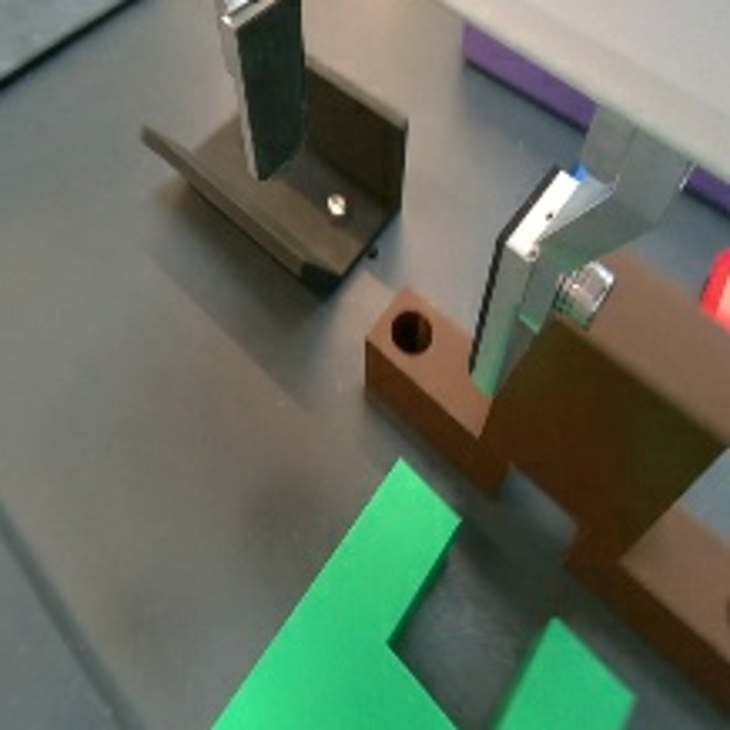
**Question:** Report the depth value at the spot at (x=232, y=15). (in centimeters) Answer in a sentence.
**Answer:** From the lens, the spot at (x=232, y=15) is about 14cm away.

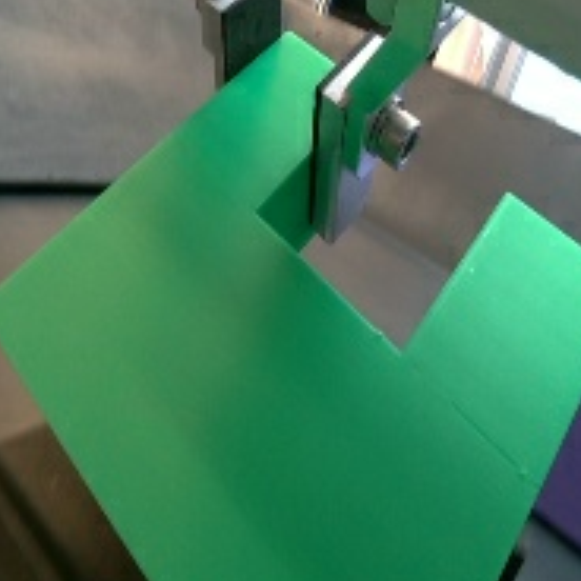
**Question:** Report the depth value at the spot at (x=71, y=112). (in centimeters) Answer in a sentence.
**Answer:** From the lens, the spot at (x=71, y=112) is about 31cm away.

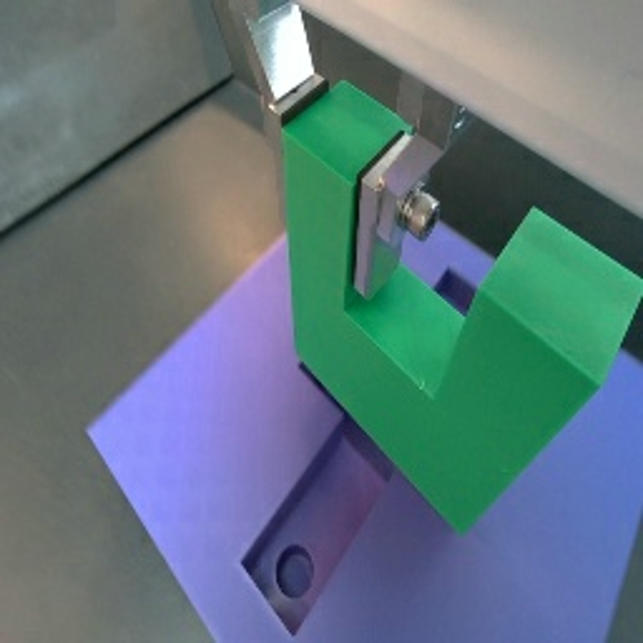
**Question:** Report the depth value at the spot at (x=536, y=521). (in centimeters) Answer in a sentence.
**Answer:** From the lens, the spot at (x=536, y=521) is about 18cm away.

